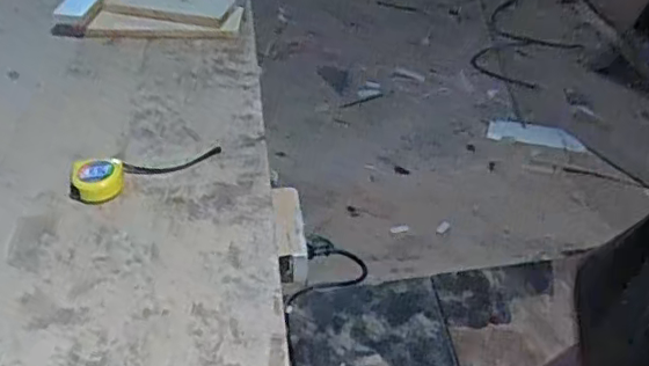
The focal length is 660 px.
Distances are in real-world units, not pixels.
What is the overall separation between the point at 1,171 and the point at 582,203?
1.652 meters

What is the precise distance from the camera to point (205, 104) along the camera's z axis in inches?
42.54

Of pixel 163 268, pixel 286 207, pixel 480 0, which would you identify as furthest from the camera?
pixel 480 0

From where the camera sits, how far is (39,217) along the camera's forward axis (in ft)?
2.941

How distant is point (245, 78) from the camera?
1129 millimetres

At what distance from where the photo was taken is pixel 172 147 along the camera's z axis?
1.006 m

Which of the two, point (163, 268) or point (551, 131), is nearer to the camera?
point (163, 268)

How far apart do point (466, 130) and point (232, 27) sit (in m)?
1.333

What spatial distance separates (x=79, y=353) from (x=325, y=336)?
40.50 inches

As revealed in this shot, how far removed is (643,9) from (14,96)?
208.0 cm

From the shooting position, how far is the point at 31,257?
33.21 inches

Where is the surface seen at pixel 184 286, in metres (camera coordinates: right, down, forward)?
(-0.170, 0.126, 0.808)

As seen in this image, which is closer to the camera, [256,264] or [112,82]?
[256,264]

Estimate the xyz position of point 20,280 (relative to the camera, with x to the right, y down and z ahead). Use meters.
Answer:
(-0.371, 0.119, 0.810)

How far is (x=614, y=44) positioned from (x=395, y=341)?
57.28 inches

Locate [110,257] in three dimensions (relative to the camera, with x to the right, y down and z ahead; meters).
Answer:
(-0.270, 0.094, 0.839)

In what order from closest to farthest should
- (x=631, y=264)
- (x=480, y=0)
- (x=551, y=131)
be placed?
(x=631, y=264), (x=551, y=131), (x=480, y=0)

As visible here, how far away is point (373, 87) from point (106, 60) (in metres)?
1.451

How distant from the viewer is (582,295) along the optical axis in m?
0.391

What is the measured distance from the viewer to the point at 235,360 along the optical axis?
734mm

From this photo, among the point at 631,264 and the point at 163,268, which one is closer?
the point at 631,264

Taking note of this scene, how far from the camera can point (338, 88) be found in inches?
100.00

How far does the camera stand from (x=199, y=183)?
94.5 centimetres
